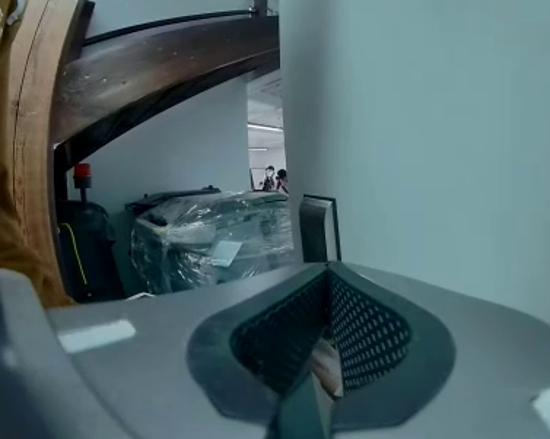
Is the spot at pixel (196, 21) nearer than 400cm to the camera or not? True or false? true
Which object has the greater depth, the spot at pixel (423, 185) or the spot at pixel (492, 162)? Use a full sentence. Comparing the spot at pixel (492, 162) and the spot at pixel (423, 185), the more distant object is the spot at pixel (423, 185).
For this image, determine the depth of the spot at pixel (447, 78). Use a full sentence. In camera coordinates, the spot at pixel (447, 78) has a depth of 7.9cm.
